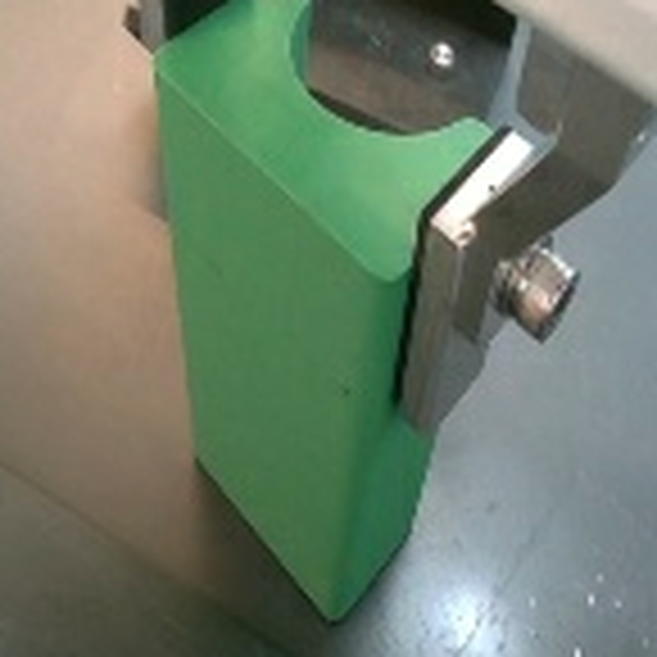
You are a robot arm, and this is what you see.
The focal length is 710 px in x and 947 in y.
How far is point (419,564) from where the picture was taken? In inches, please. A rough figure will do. From where the picture was taken, point (419,564) is about 8 inches away.
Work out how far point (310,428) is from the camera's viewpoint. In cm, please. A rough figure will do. From the viewpoint of this photo, point (310,428) is 15 centimetres away.
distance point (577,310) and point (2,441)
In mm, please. Straight-line distance, point (577,310) to point (2,441): 190 millimetres.
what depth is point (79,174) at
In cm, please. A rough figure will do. Point (79,174) is at a depth of 26 centimetres.
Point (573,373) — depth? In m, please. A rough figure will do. Along the camera's viewing axis, point (573,373) is 0.23 metres out.
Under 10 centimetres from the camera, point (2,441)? no
